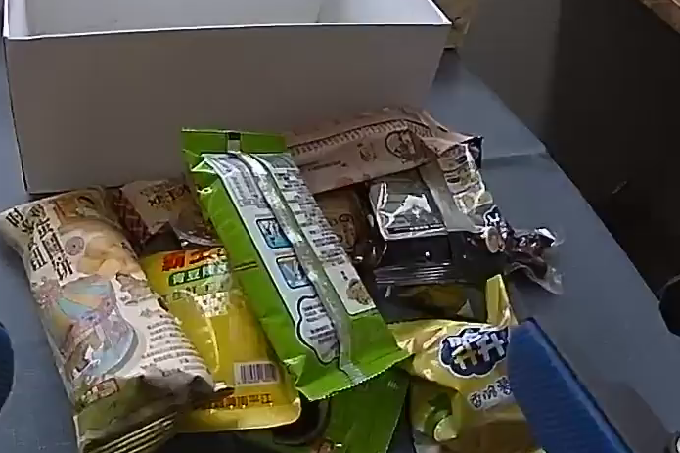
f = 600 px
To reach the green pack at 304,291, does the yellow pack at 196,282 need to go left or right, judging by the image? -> right
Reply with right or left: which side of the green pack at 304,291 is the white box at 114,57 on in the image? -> left
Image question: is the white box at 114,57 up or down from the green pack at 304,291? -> up
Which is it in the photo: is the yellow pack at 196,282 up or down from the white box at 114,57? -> down
